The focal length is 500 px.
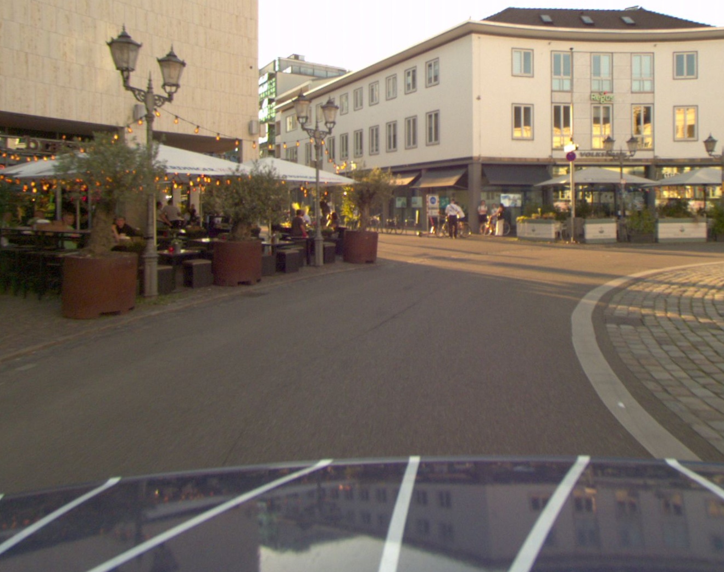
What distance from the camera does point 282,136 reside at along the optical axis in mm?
57732

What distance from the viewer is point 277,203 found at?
10.5 metres

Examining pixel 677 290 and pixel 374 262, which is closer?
pixel 677 290

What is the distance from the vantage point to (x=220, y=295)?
1056 cm

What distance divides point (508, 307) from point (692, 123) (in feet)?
107

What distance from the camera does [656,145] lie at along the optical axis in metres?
25.8

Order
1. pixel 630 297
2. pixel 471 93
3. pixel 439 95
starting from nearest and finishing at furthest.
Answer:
pixel 630 297, pixel 471 93, pixel 439 95

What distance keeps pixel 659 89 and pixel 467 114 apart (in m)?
11.1

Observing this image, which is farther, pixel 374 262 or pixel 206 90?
pixel 206 90

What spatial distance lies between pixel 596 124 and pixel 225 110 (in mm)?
22985

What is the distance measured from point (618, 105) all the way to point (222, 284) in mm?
25102

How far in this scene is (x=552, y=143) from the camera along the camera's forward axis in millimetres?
26138

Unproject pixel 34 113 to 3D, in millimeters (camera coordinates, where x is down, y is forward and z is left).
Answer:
(-5097, 15163, 9466)

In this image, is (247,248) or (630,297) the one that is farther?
(247,248)

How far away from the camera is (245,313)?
8.82m

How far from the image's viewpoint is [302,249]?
605 inches

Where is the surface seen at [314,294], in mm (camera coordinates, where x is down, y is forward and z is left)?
(135, 10400, 878)

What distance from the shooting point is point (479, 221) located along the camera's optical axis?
26.4 metres

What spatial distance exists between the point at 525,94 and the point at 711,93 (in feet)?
34.1

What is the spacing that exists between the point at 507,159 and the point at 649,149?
8.28m

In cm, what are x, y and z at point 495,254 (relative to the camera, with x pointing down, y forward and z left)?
(-106, 1662, -463)

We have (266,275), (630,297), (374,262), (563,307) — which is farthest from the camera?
(374,262)

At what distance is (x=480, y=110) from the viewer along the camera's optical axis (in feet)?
83.2
